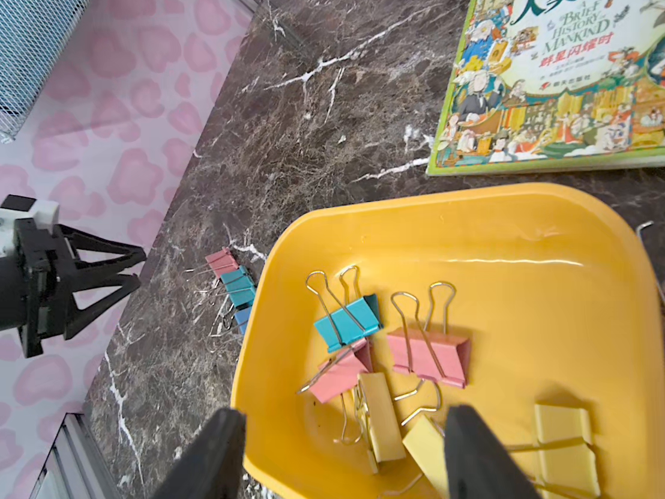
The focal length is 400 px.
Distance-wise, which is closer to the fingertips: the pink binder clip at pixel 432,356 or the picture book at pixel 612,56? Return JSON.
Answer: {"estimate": "pink binder clip"}
